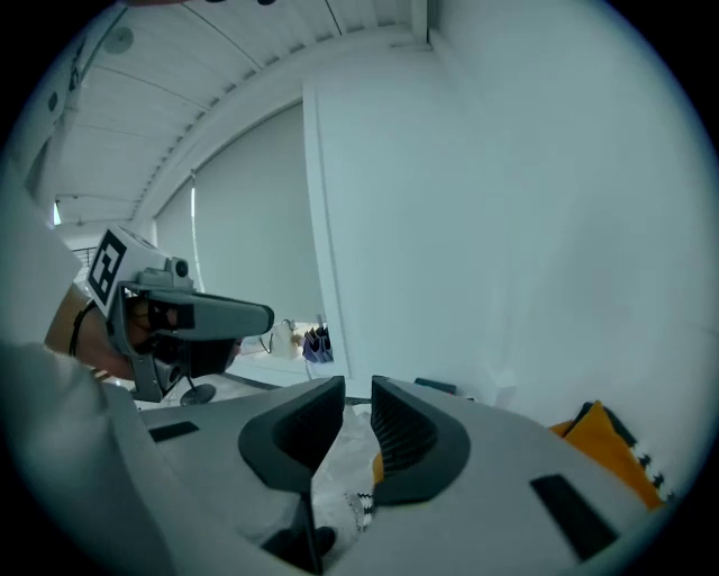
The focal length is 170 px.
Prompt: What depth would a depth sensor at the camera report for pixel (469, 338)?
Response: 97.1cm

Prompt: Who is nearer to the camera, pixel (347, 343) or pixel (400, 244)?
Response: Pixel (400, 244)

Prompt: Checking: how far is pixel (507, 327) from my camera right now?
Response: 80.7cm

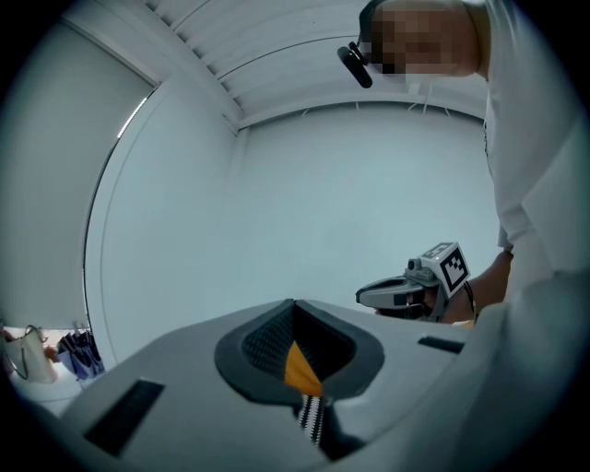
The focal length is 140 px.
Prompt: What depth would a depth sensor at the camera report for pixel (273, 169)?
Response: 128.3cm

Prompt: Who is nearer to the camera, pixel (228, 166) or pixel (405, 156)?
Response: Pixel (405, 156)

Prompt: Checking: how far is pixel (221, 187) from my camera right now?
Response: 141.5cm

